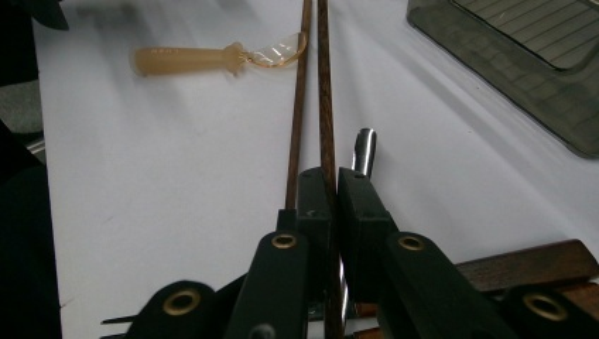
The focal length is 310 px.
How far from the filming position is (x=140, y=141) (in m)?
0.20

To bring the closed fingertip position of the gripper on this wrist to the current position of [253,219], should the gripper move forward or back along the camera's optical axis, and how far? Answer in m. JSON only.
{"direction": "forward", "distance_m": 0.047}

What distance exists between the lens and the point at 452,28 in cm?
18.6

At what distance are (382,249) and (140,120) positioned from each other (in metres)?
0.19

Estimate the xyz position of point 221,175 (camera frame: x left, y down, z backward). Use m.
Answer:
(0.045, 0.004, -0.176)

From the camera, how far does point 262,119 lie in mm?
193

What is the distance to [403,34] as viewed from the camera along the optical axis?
21.6 cm

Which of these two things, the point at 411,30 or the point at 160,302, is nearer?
the point at 160,302

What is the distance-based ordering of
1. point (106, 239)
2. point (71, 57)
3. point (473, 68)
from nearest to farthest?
point (106, 239) → point (473, 68) → point (71, 57)

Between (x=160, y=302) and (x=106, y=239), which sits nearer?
(x=160, y=302)

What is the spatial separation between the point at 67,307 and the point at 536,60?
0.26 metres

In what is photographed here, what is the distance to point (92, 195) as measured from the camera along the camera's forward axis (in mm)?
181

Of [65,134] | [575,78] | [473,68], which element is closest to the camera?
[575,78]

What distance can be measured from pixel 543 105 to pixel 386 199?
3.76 inches

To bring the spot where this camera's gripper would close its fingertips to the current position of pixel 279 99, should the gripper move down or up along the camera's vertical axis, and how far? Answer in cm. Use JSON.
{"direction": "up", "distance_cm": 5.2}

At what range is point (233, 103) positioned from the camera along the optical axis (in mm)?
204

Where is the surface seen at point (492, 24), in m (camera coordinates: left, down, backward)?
(-0.103, -0.077, -0.162)

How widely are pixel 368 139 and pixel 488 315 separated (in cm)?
11.5

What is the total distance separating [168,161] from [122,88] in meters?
0.09

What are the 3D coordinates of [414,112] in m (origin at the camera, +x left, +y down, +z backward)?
(-0.068, -0.034, -0.180)

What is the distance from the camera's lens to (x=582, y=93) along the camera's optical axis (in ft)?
0.45

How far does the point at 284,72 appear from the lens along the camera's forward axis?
0.696 feet

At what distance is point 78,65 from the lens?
0.810ft

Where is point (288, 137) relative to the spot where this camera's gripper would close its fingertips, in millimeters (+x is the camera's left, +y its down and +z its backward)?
(15, -25, -71)

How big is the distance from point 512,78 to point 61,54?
0.33 metres

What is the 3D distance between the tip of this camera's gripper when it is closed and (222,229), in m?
0.07
